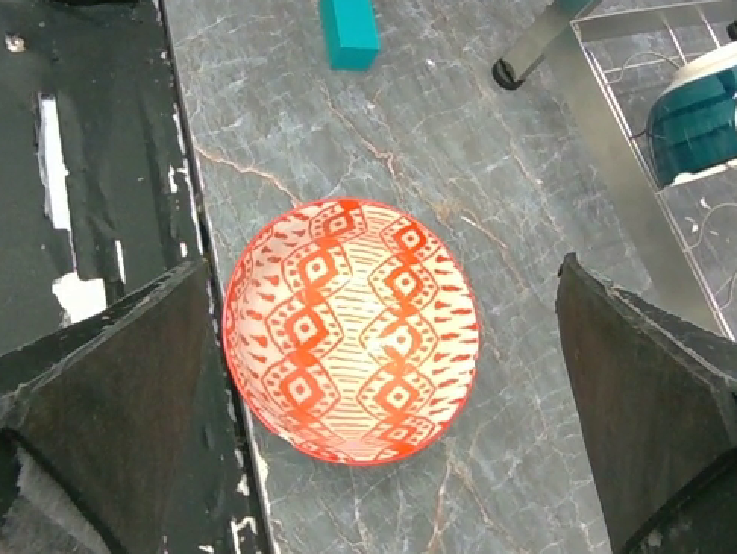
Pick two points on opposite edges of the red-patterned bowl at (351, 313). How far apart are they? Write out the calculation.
Real span ≈ 11.6 cm
Edges: (351, 199), (351, 463)
Span in the image = 463 - 199 = 264 px
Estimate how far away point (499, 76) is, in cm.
44.3
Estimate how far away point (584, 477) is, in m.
0.360
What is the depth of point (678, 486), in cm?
8.6
